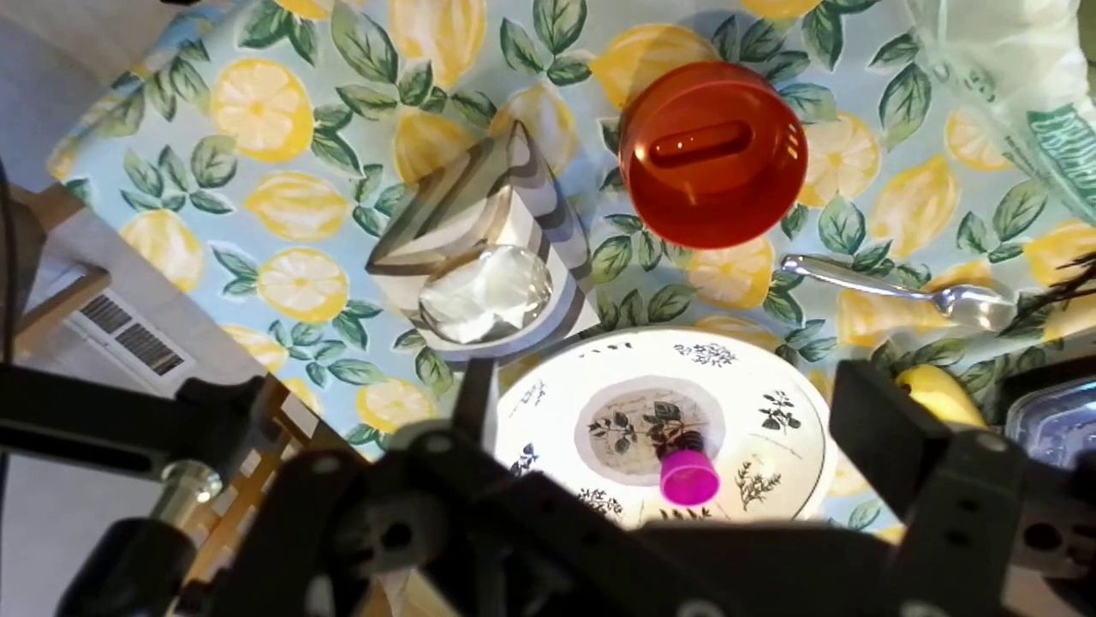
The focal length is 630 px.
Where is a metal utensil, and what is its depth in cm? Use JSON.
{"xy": [972, 305], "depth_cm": 53.9}
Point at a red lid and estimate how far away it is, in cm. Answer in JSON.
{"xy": [713, 142], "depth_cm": 46.3}
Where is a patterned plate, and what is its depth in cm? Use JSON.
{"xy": [645, 384], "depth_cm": 59.5}
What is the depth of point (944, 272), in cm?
53.7
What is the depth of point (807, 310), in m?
0.548
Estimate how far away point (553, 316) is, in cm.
40.6
